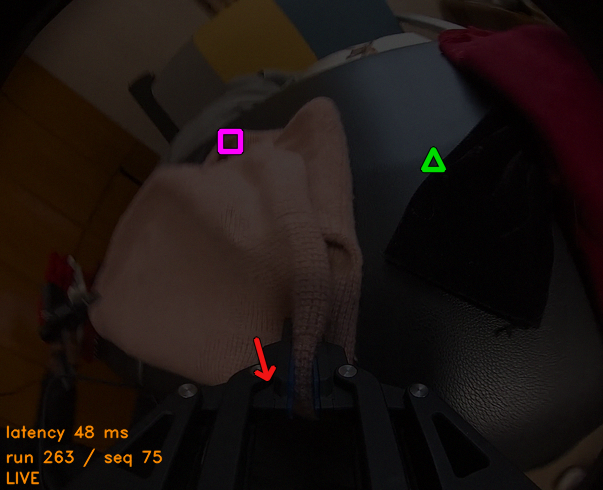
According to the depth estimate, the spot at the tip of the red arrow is 7 cm from the camera.
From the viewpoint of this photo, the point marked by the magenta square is 26 cm away.
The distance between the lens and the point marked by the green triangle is 16 cm.
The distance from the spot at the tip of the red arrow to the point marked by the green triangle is 19 cm.
